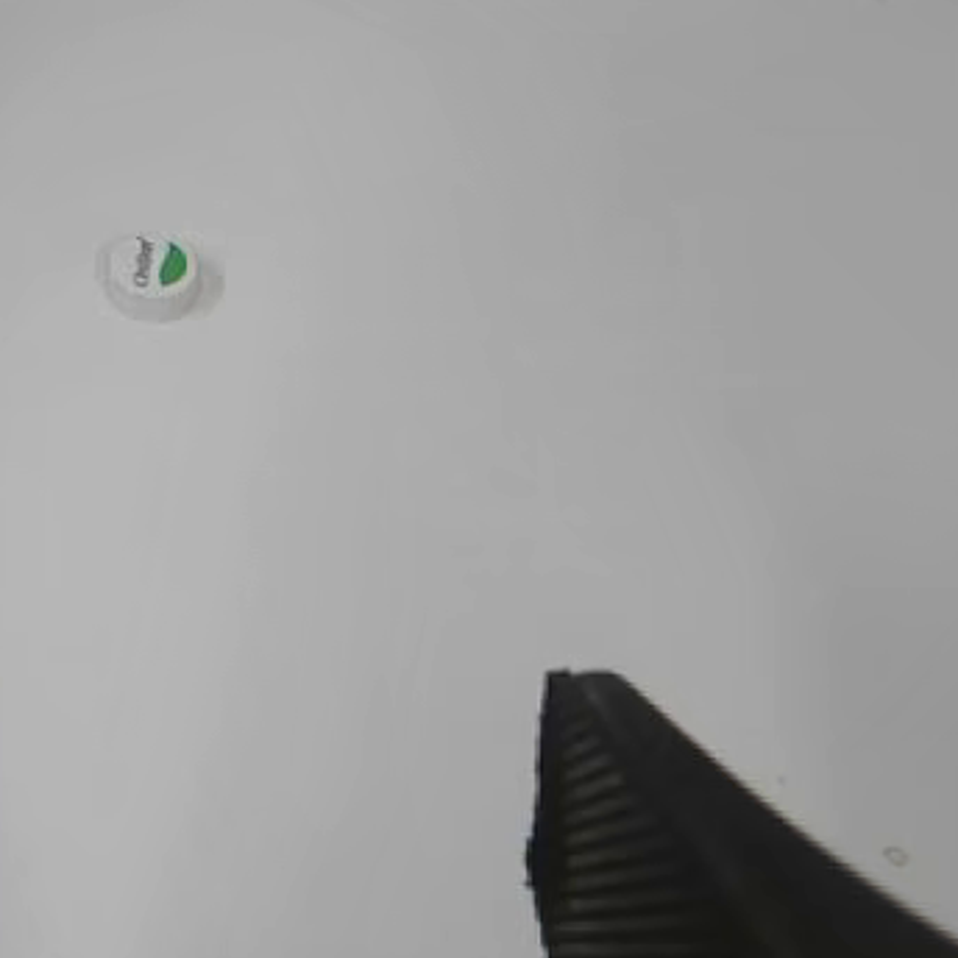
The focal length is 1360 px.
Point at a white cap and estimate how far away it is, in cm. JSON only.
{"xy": [148, 271], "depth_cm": 45.1}
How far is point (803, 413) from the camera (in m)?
0.461
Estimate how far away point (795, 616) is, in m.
0.413
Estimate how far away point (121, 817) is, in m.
0.352
